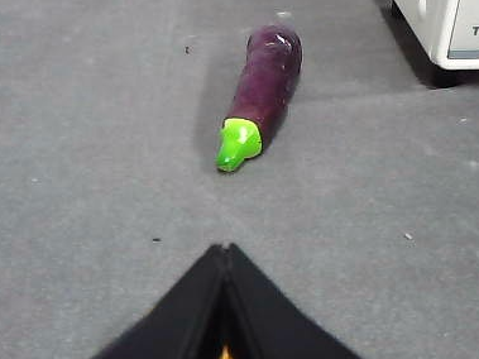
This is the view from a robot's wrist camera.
Input: Looking at the image, how far left or right of the fingertips is the eggplant? No need to be exact. Spell it out.
Output: right by three centimetres
Input: how far away is the eggplant from the camera in this shot
No need to be exact. Spell it out.
Output: forty centimetres
